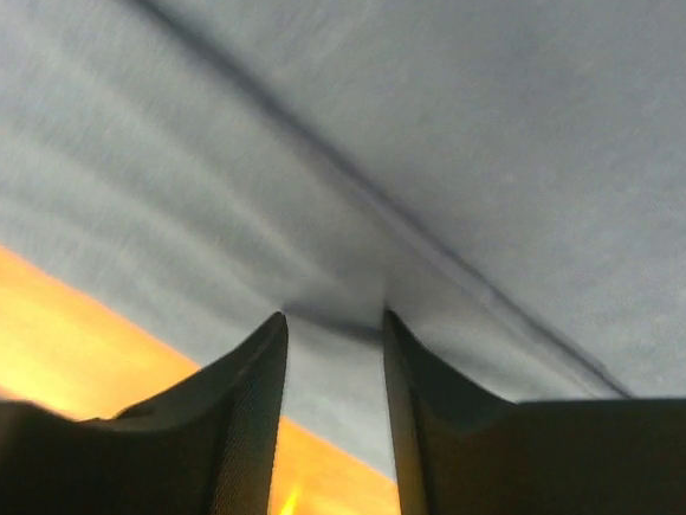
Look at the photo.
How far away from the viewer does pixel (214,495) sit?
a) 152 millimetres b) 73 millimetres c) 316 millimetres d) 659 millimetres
b

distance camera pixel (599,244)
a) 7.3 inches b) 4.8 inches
b

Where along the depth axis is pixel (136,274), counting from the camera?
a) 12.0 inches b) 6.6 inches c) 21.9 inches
b

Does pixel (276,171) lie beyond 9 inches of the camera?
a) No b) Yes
a

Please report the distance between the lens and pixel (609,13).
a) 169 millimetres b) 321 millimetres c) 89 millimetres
c

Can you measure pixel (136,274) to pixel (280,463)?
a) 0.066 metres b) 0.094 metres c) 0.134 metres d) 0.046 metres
c

